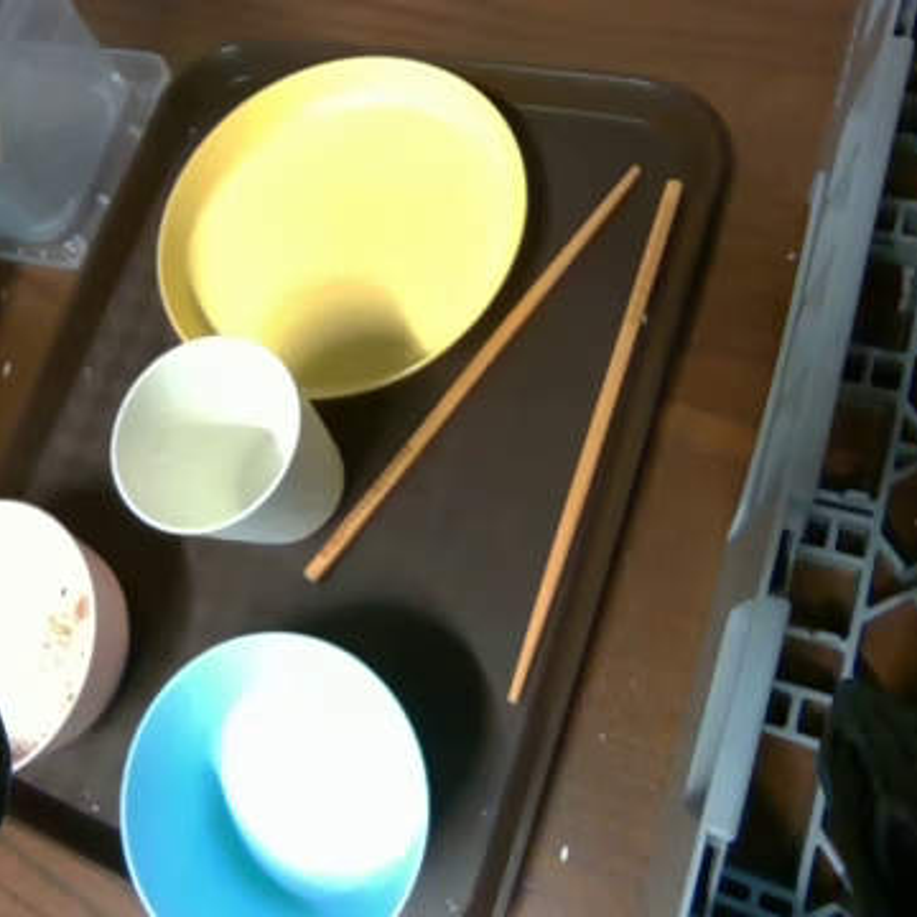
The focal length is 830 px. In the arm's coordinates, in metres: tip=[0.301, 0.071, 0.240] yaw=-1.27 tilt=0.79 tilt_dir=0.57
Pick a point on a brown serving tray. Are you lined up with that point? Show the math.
Brown serving tray: at (424, 597)
Going straight down, the gripper lands at: (564, 744)
Offset right in the image ≈ -0.055 m
Offset up in the image ≈ 0.058 m
Image right, in the arm's axes = (cos(yaw), sin(yaw)) = (cos(-1.27), sin(-1.27)) = (0.296, -0.955)
Image up, in the arm's axes = (-sin(yaw), cos(yaw)) = (0.955, 0.296)
Move = offset right · image right + offset up · image up = -0.055 · (0.296, -0.955) + 0.058 · (0.955, 0.296) = (0.039, 0.070) m
Target = tip + move = (0.301, 0.071) + (0.039, 0.070) = (0.340, 0.141) m
Length of the move = √(0.039² + 0.070²) = 0.080 m
Lined up (within 0.02 m)? 0.080 ≥ 0.02, so no
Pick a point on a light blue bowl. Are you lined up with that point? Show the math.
Light blue bowl: at (197, 869)
Going straight down, the gripper lands at: (564, 744)
Offset right in the image ≈ -0.141 m
Offset up in the image ≈ -0.047 m
Image right, in the arm's axes = (cos(yaw), sin(yaw)) = (cos(-1.27), sin(-1.27)) = (0.296, -0.955)
Image up, in the arm's axes = (-sin(yaw), cos(yaw)) = (0.955, 0.296)
Move = offset right · image right + offset up · image up = -0.141 · (0.296, -0.955) + (-0.047) · (0.955, 0.296) = (-0.087, 0.121) m
Target = tip + move = (0.301, 0.071) + (-0.087, 0.121) = (0.214, 0.192) m
Length of the move = √((-0.087)² + 0.121²) = 0.149 m
Lined up (within 0.02 m)? 0.149 ≥ 0.02, so no
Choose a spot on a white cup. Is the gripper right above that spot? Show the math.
White cup: at (227, 462)
Going straight down, the gripper lands at: (564, 744)
Offset right in the image ≈ -0.129 m
Offset up in the image ≈ 0.110 m
Image right, in the arm's axes = (cos(yaw), sin(yaw)) = (cos(-1.27), sin(-1.27)) = (0.296, -0.955)
Image up, in the arm's axes = (-sin(yaw), cos(yaw)) = (0.955, 0.296)
Move = offset right · image right + offset up · image up = -0.129 · (0.296, -0.955) + 0.110 · (0.955, 0.296) = (0.067, 0.156) m
Target = tip + move = (0.301, 0.071) + (0.067, 0.156) = (0.368, 0.227) m
Length of the move = √(0.067² + 0.156²) = 0.170 m
Lined up (within 0.02 m)? 0.170 ≥ 0.02, so no
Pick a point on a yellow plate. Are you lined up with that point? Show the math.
Yellow plate: at (345, 205)
Going straight down, the gripper lands at: (564, 744)
Offset right in the image ≈ -0.093 m
Offset up in the image ≈ 0.254 m
Image right, in the arm's axes = (cos(yaw), sin(yaw)) = (cos(-1.27), sin(-1.27)) = (0.296, -0.955)
Image up, in the arm's axes = (-sin(yaw), cos(yaw)) = (0.955, 0.296)
Move = offset right · image right + offset up · image up = -0.093 · (0.296, -0.955) + 0.254 · (0.955, 0.296) = (0.215, 0.164) m
Target = tip + move = (0.301, 0.071) + (0.215, 0.164) = (0.516, 0.235) m
Length of the move = √(0.215² + 0.164²) = 0.270 m
Lined up (within 0.02 m)? 0.270 ≥ 0.02, so no
